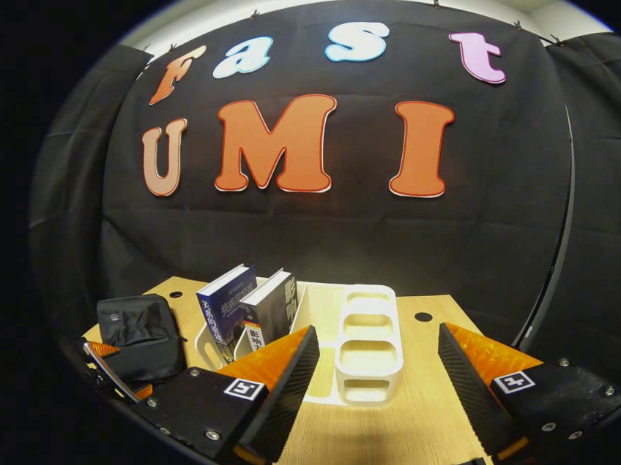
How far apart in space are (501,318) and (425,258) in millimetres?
470

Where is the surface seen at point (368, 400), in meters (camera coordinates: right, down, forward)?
(0.067, 0.294, 0.264)

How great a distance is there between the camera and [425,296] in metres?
0.650

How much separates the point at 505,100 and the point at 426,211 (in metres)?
0.500

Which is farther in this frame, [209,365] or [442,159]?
[442,159]

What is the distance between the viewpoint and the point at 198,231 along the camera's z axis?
745mm

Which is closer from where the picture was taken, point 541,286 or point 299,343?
point 299,343

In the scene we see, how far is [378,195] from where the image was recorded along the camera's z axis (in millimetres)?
579

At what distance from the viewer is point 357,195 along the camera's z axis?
0.591 m

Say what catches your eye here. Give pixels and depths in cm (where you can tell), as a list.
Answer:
- blue book [228, 307]: 36.7 cm
- schoolbag [136, 333]
- desk [397, 423]

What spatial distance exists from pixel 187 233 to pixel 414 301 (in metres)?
0.802

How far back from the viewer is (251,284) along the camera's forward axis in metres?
0.447

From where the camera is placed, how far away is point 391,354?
27.3cm

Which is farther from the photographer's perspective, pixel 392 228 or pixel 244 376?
pixel 392 228

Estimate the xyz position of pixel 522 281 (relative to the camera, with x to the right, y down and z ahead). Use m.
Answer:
(0.718, 0.201, 0.546)

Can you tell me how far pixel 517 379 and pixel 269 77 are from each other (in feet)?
2.597

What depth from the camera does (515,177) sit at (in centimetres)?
47.2

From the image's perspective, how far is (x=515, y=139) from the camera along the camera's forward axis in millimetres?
438
